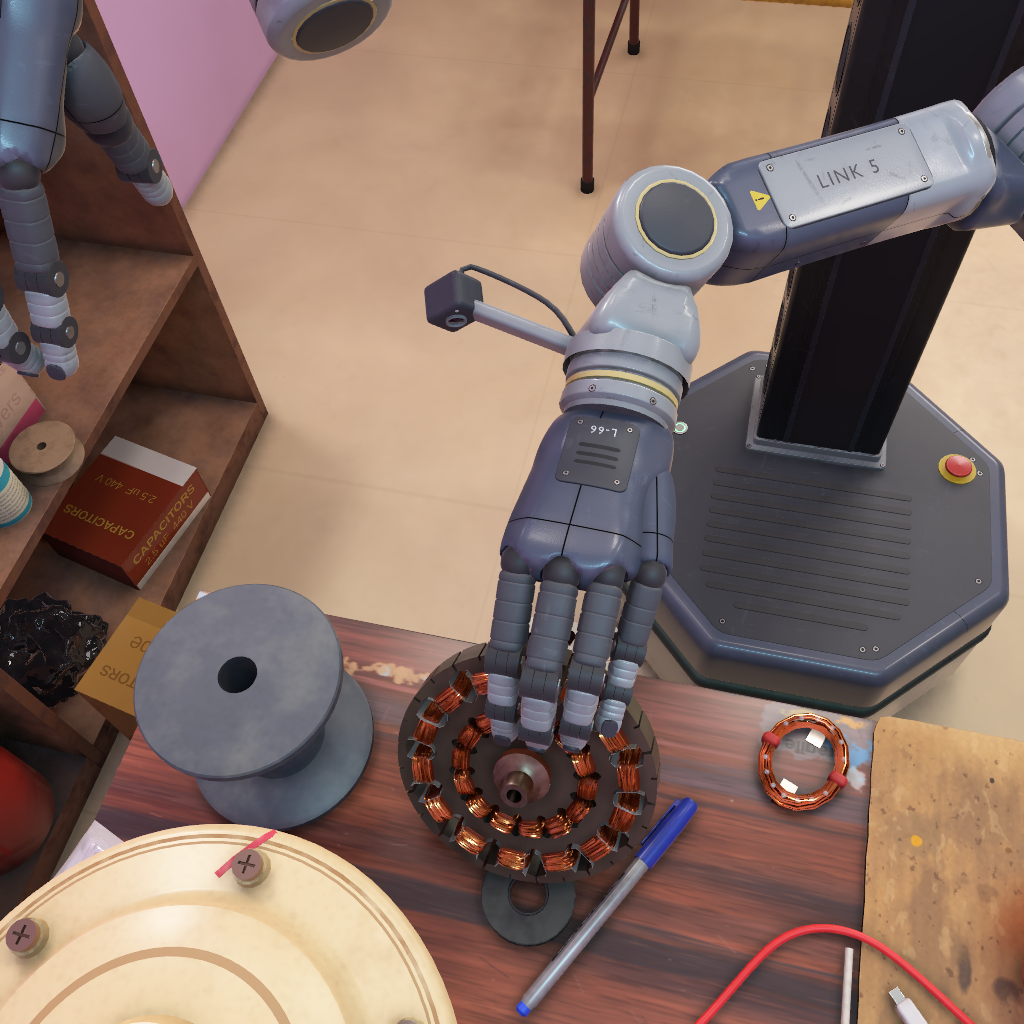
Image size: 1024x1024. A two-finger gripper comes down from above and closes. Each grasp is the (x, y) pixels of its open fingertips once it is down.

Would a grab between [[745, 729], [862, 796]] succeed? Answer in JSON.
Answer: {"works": true}

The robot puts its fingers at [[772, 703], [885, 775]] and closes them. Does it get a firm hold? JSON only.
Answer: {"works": false, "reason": "slips"}

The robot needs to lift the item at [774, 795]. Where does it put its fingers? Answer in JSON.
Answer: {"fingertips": [[745, 727], [861, 798]]}

